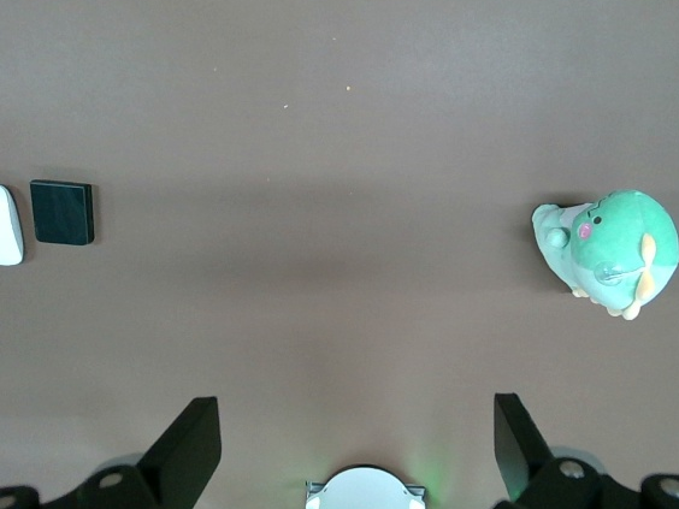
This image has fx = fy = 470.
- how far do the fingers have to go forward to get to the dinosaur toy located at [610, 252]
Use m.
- 0.293 m
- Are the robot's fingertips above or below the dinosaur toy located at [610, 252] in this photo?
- Below
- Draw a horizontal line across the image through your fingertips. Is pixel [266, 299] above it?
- Yes
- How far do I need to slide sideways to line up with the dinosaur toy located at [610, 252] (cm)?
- Right 23.3 cm
